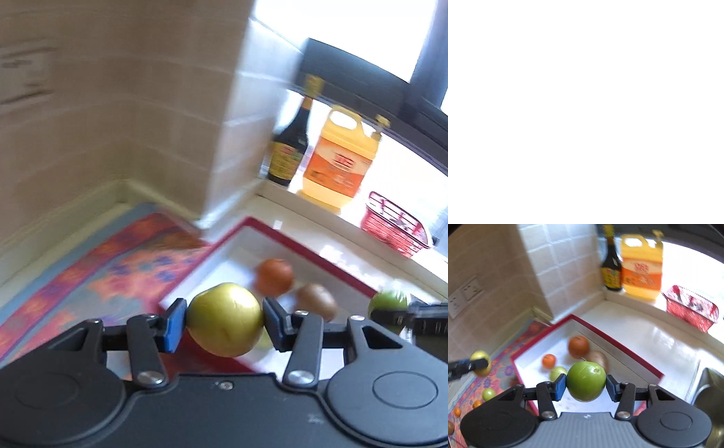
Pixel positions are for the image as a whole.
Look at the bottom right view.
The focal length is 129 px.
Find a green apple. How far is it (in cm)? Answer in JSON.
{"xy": [586, 381], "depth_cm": 12.0}
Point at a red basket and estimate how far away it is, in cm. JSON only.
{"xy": [689, 309], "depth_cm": 25.8}
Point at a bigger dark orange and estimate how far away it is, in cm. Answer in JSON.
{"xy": [578, 346], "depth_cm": 31.2}
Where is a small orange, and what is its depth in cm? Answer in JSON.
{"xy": [548, 360], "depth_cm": 32.3}
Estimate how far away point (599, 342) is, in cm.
34.4
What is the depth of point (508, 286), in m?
0.404
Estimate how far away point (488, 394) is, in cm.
27.6
